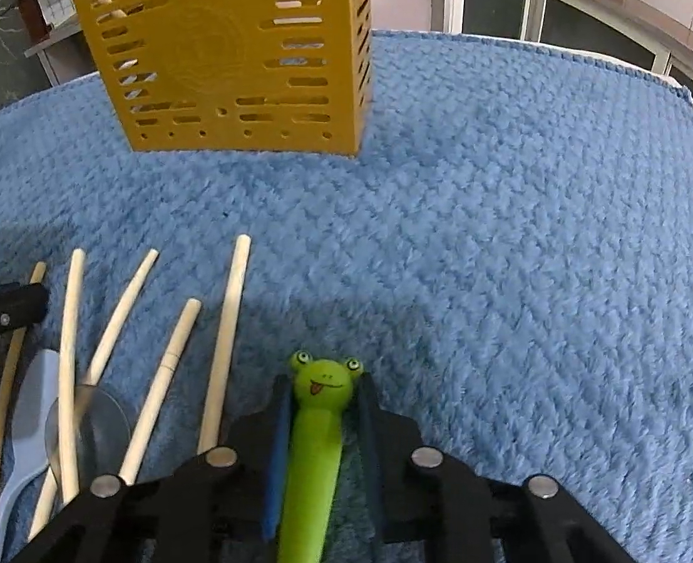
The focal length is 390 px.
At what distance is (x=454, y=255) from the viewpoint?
16.1 centimetres

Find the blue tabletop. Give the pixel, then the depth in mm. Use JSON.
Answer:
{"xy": [539, 262], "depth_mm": 157}

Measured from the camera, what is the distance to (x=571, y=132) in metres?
0.220

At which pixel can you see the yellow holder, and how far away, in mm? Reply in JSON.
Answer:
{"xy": [233, 42], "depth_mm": 154}

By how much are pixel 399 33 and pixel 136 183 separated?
277 millimetres

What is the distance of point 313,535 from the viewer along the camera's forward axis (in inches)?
3.74

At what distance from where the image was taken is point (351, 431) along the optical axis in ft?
0.385

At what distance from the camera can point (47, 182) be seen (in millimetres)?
211

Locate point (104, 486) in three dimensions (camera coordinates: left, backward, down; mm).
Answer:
(47, -57, 41)

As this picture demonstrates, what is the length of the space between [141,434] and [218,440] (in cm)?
2.9

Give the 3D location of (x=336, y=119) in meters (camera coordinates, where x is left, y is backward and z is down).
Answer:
(0.004, -0.186, -0.083)

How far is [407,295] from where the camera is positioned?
0.149 metres

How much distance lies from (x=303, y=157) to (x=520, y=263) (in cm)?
12.4

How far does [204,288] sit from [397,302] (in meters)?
0.079

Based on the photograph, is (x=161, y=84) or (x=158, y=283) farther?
(x=161, y=84)

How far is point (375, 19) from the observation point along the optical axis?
0.969 metres

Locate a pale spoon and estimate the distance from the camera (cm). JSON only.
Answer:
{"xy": [29, 424], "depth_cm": 11.1}

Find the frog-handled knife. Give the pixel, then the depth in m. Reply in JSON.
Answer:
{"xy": [312, 475], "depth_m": 0.102}

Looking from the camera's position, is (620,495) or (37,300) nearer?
(620,495)

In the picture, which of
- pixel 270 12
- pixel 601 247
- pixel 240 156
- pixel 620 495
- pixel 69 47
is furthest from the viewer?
pixel 69 47

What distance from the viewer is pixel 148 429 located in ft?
0.381
